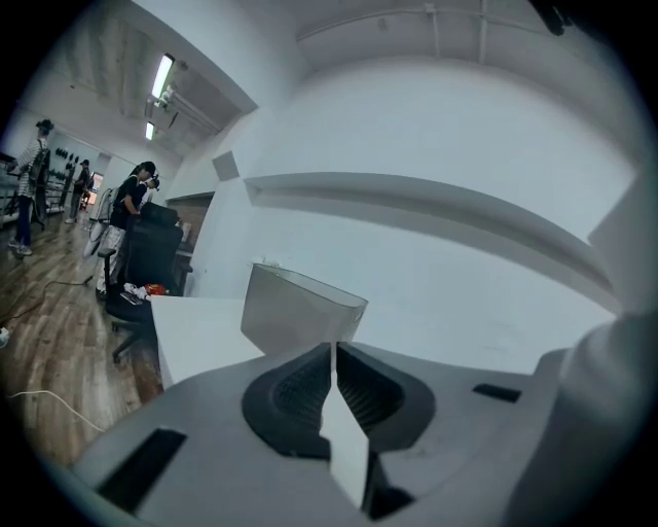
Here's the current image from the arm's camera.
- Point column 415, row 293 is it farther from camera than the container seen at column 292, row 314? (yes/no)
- yes
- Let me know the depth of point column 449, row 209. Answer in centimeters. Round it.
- 56 cm
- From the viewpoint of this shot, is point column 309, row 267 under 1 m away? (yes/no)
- yes
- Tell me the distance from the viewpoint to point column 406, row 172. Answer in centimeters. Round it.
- 52 cm
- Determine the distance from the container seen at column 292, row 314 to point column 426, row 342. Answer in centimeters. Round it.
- 54 cm
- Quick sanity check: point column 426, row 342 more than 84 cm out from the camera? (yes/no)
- no
